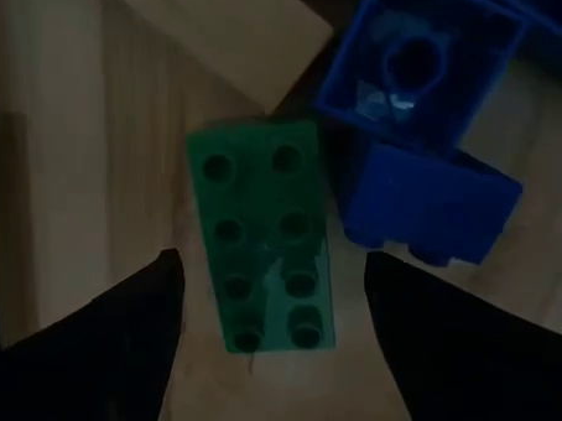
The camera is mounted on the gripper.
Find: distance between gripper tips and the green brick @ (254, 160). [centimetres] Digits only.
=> 3.4
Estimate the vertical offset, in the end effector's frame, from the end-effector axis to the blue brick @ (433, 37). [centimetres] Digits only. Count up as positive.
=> 5.9
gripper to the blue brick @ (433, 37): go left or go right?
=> right
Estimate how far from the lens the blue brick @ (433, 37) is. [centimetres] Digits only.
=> 8.0
